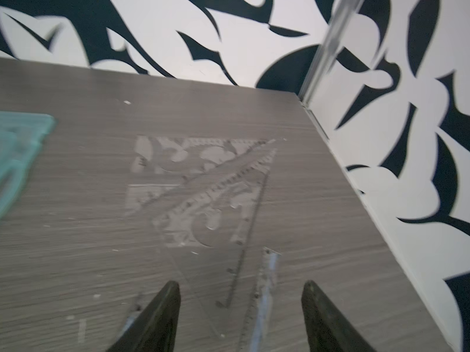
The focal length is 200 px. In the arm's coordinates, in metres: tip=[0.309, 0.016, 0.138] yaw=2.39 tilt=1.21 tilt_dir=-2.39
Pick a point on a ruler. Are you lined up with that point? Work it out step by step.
Ruler: pixel (259, 311)
Where the gripper would land if lowered vertically: (225, 329)
Error right in the picture ≈ 0.034 m
Error up in the picture ≈ 0.015 m
Picture right, in the arm's axes = (cos(yaw), sin(yaw)) = (cos(2.39), sin(2.39)) = (-0.731, 0.683)
Picture up, in the arm's axes = (-sin(yaw), cos(yaw)) = (-0.683, -0.731)
Move = error right × picture right + error up × picture up = 0.034 × (-0.731, 0.683) + 0.015 × (-0.683, -0.731) = (-0.035, 0.012) m
Goal = tip + move = (0.309, 0.016) + (-0.035, 0.012) = (0.274, 0.028) m
Length of the move = √((-0.035)² + 0.012²) = 0.037 m
Lined up (within 0.02 m)? 0.037 ≥ 0.02, so no
